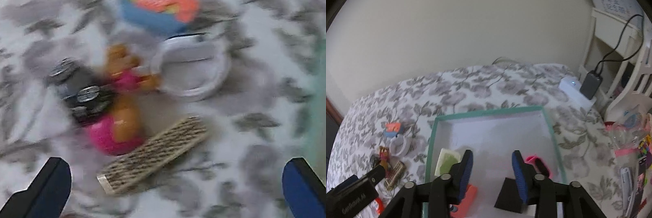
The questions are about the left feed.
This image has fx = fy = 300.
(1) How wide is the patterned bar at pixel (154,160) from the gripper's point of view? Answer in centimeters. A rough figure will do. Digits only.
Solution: 2
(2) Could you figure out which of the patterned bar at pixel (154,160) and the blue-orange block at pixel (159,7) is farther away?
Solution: blue-orange block
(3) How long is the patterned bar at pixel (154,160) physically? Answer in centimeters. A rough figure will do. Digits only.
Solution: 8
